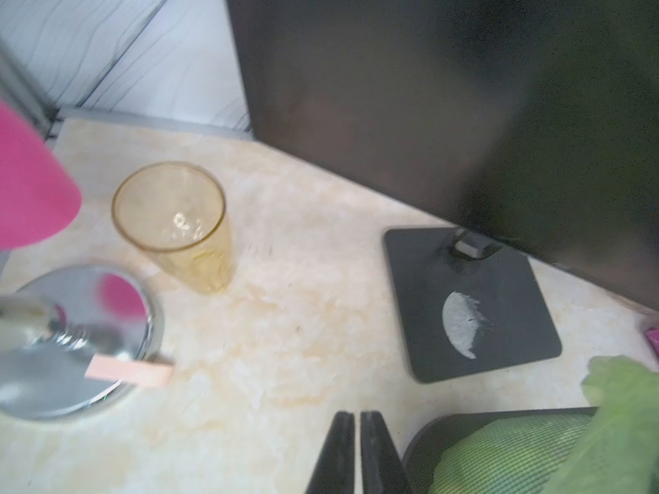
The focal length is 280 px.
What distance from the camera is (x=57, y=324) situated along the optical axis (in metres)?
0.25

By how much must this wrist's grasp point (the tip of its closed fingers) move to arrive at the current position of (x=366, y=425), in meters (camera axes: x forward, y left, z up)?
(-0.014, -0.005, 0.004)

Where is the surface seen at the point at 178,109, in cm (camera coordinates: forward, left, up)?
(42.2, 21.7, 18.6)

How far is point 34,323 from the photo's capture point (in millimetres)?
222

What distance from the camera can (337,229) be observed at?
403 mm

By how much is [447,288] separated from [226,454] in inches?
12.73

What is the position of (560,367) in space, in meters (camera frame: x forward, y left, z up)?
(0.380, -0.340, -0.165)

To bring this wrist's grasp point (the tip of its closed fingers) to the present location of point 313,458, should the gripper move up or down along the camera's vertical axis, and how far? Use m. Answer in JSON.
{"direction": "down", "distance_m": 0.159}

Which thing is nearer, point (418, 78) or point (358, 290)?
point (418, 78)

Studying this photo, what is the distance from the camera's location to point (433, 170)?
0.658ft

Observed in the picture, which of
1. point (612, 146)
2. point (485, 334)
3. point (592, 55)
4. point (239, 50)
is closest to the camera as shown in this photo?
point (592, 55)

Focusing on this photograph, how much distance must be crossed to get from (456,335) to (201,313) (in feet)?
1.06

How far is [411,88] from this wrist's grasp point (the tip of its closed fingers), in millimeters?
159

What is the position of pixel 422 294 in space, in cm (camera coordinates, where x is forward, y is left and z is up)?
(37.2, -12.9, -6.3)

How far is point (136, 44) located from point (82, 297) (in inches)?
10.96

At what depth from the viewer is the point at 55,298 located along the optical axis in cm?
29.7

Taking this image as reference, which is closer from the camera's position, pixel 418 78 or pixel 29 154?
pixel 418 78

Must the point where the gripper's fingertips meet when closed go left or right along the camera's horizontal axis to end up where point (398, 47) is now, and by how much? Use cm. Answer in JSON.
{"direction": "right", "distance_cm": 3.0}

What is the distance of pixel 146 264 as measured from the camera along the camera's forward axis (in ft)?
1.12

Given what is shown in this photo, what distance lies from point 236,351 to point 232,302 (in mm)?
53

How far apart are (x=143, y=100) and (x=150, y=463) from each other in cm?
41.9

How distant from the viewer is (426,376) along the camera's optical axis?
332 mm

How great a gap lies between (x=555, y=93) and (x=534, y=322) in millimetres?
364

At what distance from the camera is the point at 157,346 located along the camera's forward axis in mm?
308

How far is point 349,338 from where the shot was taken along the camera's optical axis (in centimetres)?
34.6

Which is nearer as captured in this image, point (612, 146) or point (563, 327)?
point (612, 146)

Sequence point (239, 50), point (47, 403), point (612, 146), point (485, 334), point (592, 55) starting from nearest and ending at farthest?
point (592, 55)
point (612, 146)
point (239, 50)
point (47, 403)
point (485, 334)
